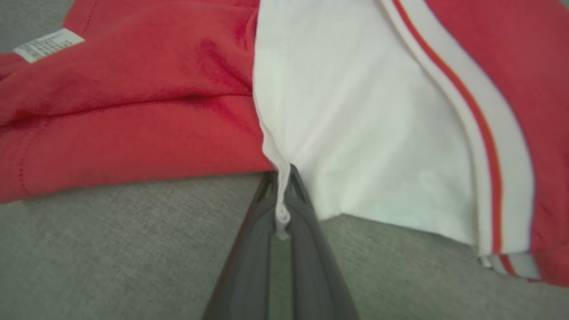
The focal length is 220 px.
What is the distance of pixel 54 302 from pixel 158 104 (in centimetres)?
9.5

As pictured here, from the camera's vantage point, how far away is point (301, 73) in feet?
0.34

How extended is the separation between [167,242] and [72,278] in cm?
4.2

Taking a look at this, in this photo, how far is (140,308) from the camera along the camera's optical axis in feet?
0.28

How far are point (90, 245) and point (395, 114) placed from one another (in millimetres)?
149

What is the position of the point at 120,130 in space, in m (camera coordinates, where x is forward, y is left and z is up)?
(0.090, 0.069, 0.011)

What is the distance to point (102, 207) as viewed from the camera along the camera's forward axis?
9.5 centimetres

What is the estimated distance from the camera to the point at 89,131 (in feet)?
0.29

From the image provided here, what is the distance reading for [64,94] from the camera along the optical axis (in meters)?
0.09

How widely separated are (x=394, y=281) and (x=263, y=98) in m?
0.10

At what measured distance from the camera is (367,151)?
0.10 m

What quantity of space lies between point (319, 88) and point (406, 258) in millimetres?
89

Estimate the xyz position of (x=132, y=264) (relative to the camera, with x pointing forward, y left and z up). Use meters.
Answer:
(0.090, 0.064, -0.046)

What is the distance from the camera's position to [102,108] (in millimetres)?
92

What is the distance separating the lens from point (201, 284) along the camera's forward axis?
89mm

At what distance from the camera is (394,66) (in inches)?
4.18

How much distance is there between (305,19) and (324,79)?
34mm

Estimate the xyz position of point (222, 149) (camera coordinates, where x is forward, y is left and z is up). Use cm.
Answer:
(9.4, 2.7, 0.3)
